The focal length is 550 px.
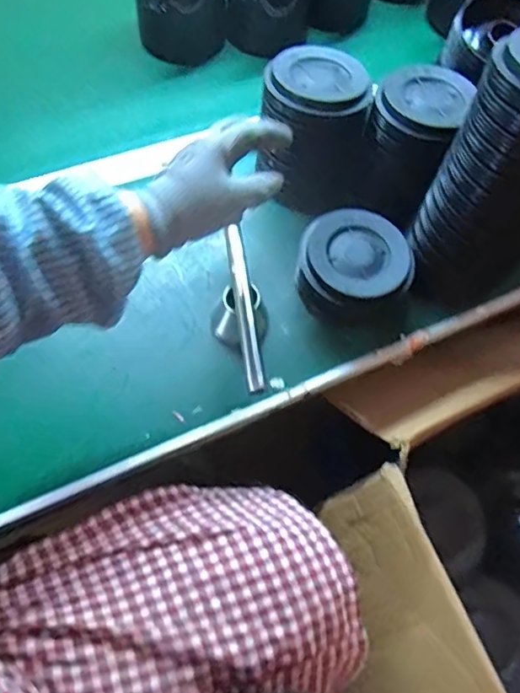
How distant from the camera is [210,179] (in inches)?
16.07

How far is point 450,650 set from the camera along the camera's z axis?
53.7cm

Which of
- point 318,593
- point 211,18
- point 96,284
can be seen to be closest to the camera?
point 96,284

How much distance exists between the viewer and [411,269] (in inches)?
22.62

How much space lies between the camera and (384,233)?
590 millimetres

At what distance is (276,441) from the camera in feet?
3.69

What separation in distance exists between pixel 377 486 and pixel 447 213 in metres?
0.29

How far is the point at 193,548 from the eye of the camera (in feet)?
1.40

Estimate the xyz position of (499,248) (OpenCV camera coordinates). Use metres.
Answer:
(0.255, -0.107, 0.572)

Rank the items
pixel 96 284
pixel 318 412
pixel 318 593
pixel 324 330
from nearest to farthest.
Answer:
pixel 96 284 < pixel 318 593 < pixel 324 330 < pixel 318 412

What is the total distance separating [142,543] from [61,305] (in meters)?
0.19

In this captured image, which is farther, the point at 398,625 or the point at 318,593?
the point at 398,625

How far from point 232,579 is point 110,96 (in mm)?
639

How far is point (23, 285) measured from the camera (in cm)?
34.7

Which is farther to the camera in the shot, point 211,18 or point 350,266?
point 211,18

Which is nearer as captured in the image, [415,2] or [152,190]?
[152,190]

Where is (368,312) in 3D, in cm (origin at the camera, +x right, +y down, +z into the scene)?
(12.3, -4.2, 61.9)

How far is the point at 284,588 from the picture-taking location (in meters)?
0.41

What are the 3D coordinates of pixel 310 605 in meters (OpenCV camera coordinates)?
(0.036, 0.179, 0.416)

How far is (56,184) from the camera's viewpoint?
1.256 ft

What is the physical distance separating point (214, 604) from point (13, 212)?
296mm

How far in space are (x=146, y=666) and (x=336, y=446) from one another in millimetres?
761

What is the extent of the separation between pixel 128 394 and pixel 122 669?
0.814 ft
